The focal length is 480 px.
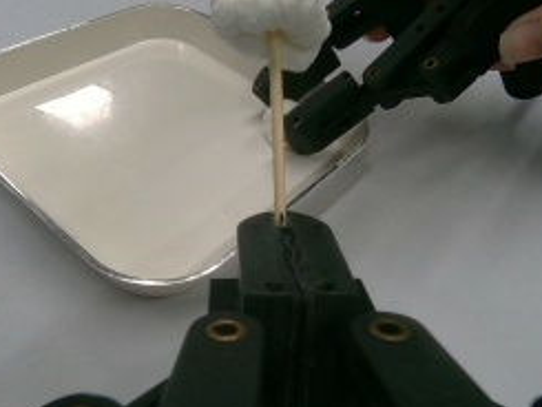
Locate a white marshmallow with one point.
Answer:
(264, 12)

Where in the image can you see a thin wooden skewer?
(275, 127)

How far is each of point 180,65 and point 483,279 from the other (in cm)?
18.2

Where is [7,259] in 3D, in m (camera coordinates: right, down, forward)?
(-0.092, 0.020, 0.159)

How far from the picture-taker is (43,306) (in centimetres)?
15.0

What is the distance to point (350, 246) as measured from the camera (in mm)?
197

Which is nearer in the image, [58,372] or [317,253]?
[317,253]

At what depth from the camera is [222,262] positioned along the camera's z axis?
0.525 feet

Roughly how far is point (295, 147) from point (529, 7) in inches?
3.95

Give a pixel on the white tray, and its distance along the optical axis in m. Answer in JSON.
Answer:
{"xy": [16, 69], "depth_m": 0.216}

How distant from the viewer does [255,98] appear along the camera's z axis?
0.826ft

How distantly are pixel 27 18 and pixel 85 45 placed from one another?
0.190 ft

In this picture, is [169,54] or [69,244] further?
[169,54]

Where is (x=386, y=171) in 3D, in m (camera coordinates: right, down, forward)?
(0.054, -0.015, 0.235)

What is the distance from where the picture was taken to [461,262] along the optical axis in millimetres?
203

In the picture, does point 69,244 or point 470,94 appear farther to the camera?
point 470,94

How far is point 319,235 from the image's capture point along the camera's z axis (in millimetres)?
106

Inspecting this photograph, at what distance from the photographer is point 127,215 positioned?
0.182 m

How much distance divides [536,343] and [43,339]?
6.81 inches

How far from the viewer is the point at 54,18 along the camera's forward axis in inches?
10.78
